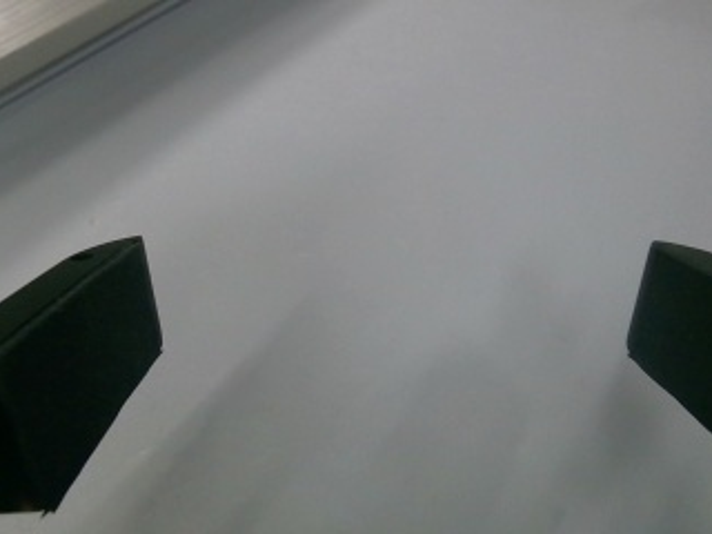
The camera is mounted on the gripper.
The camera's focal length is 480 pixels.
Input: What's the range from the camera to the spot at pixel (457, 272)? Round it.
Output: about 0.13m
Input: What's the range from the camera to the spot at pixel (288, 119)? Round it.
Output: about 0.17m
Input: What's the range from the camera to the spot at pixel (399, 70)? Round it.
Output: about 0.18m
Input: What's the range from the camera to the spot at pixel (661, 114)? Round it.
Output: about 0.16m
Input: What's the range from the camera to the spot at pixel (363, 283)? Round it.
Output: about 0.13m
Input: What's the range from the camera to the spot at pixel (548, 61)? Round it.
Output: about 0.18m
